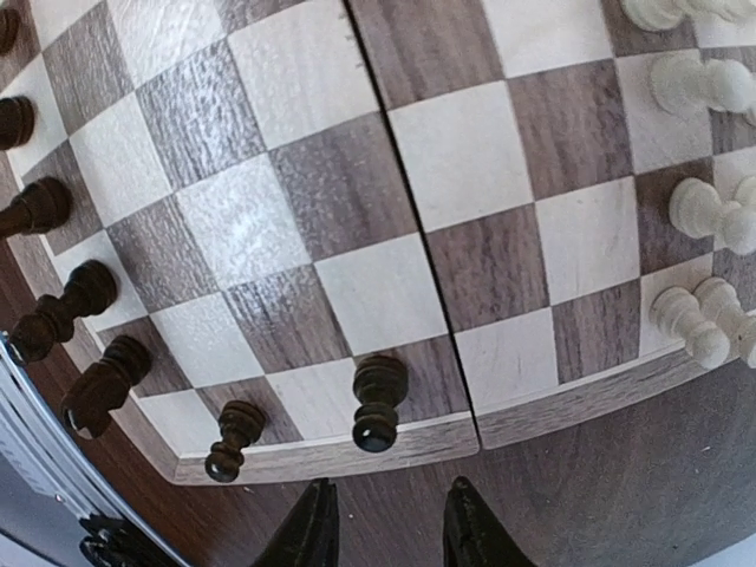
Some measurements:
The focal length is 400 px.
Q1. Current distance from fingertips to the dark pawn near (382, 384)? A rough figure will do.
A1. around 31 mm

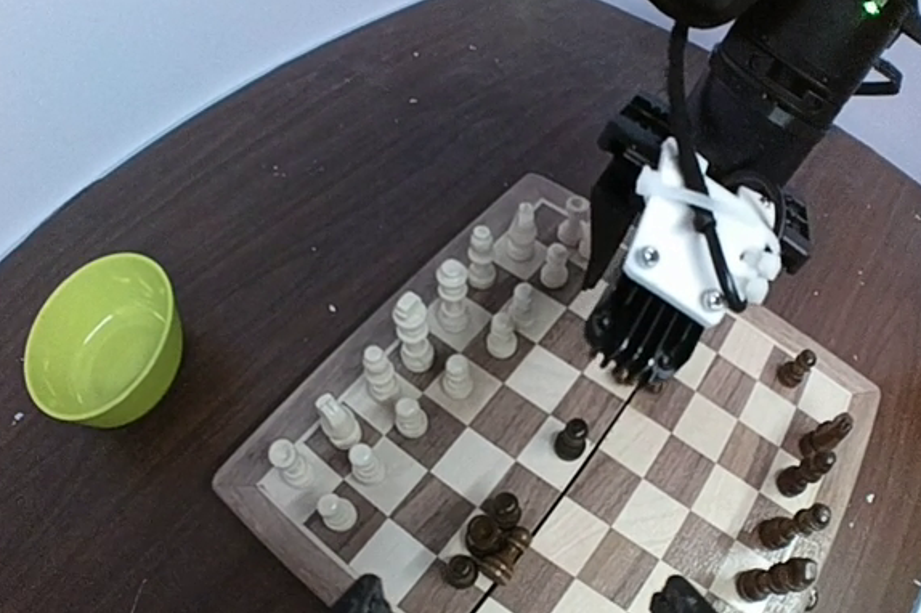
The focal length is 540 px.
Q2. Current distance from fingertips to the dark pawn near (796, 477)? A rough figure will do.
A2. around 212 mm

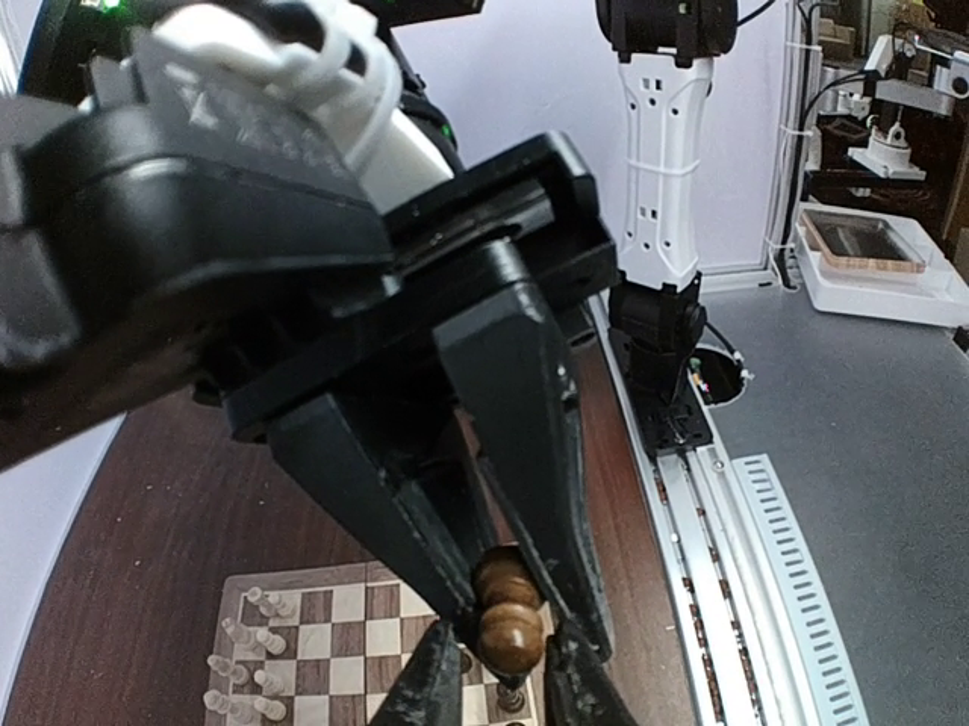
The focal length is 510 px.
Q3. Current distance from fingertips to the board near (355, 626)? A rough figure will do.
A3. around 322 mm

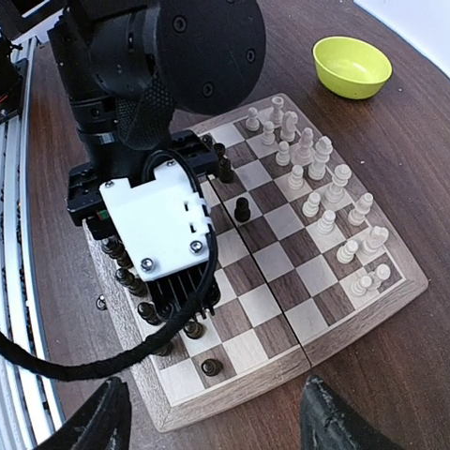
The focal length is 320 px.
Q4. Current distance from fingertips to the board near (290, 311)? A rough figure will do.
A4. around 185 mm

